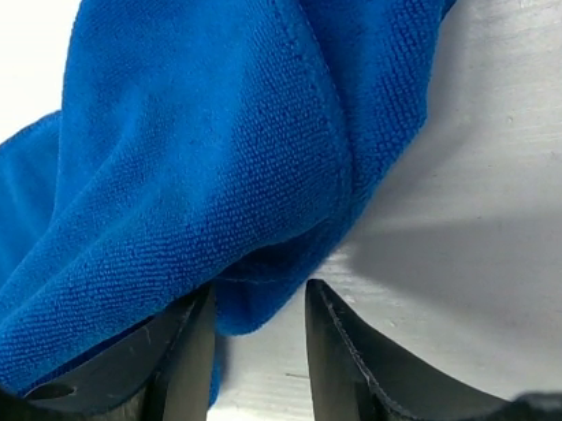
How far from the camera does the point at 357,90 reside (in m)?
0.117

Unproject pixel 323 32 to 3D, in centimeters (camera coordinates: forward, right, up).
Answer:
(12.0, 0.9, 3.9)

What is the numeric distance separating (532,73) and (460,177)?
0.093 feet

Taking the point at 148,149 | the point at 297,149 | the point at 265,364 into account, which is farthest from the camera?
the point at 265,364

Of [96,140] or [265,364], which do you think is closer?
[96,140]

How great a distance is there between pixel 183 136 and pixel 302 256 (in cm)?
4.5

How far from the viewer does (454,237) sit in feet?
0.455

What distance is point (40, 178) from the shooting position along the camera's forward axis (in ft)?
0.701

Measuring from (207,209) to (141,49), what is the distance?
0.184 ft

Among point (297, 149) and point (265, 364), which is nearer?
point (297, 149)

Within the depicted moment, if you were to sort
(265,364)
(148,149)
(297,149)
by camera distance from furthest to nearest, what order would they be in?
(265,364) > (148,149) > (297,149)

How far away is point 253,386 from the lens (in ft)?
0.644

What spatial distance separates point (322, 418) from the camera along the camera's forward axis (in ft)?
0.361

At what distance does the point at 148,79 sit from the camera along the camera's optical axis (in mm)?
147

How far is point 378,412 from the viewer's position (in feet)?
0.206

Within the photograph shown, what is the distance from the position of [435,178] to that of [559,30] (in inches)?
1.64

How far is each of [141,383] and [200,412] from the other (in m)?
0.043

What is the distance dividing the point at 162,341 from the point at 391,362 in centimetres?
4.0

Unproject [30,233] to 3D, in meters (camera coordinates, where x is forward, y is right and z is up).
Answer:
(0.230, -0.109, -0.010)

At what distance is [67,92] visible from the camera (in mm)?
159

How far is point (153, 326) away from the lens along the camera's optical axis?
0.344ft

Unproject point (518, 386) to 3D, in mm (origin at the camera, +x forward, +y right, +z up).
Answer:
(143, 63, -47)

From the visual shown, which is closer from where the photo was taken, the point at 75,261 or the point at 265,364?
the point at 75,261
